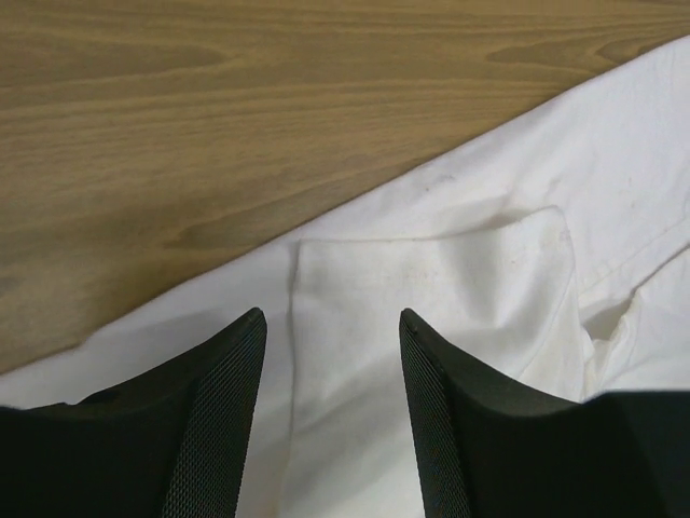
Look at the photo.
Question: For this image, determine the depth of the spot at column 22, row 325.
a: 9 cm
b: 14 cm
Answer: b

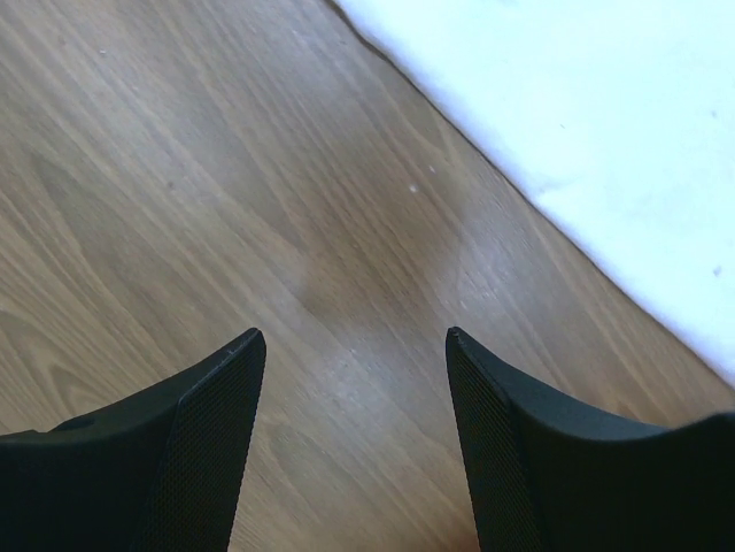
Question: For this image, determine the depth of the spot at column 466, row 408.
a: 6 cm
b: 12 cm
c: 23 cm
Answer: b

